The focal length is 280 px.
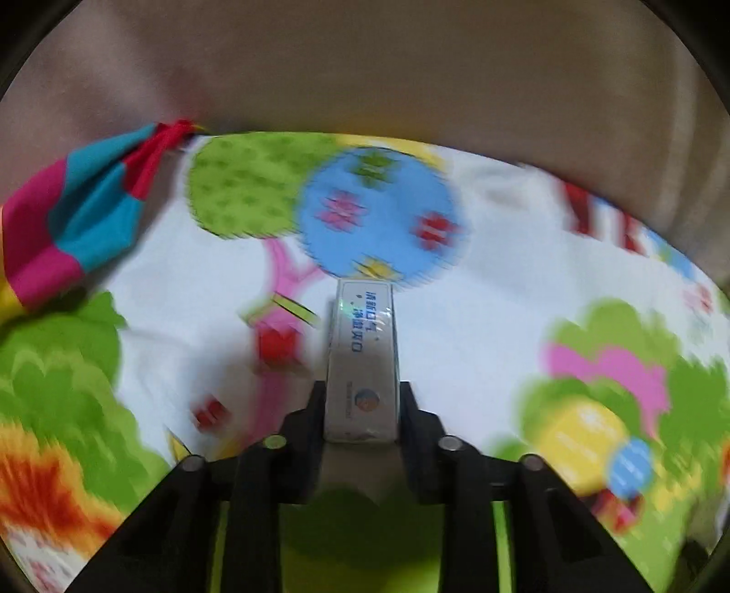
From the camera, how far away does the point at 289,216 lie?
15.6 cm

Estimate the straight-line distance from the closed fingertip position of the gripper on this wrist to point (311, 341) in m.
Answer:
0.033

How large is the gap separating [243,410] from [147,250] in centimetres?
11.6

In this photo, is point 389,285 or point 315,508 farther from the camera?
point 389,285

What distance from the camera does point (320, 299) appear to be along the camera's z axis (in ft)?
0.487

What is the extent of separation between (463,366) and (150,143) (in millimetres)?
228

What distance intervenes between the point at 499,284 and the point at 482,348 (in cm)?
4.3

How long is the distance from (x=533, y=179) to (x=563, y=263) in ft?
0.189

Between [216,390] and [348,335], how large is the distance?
7.1 cm

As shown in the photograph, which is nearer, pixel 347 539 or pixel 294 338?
pixel 347 539

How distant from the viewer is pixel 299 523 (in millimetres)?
90

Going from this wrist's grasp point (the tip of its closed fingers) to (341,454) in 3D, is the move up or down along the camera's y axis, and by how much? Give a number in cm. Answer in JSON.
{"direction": "down", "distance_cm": 2.5}

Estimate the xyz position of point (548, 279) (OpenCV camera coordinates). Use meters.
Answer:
(0.120, -0.022, 0.149)

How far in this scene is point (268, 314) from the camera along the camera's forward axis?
14.3cm

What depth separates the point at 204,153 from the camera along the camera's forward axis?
0.137 meters

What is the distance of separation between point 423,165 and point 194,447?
188 millimetres

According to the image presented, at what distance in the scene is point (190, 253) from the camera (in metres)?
0.144

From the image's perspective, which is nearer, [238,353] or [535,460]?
[535,460]

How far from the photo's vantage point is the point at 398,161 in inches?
5.54

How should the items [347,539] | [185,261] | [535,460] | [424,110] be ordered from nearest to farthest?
[535,460]
[347,539]
[424,110]
[185,261]

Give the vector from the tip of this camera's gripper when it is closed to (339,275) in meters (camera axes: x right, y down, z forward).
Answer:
(-0.011, -0.057, 0.026)

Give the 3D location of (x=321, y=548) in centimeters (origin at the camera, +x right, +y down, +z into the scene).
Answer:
(-1.6, 9.5, 8.4)

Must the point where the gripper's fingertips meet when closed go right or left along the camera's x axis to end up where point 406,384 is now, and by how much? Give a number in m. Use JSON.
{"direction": "right", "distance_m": 0.019}

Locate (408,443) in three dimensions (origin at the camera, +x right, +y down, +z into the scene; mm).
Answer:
(16, 44, 87)

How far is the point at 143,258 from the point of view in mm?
132

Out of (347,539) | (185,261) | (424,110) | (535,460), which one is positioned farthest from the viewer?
(185,261)

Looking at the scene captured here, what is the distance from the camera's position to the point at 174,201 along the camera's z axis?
0.146 metres
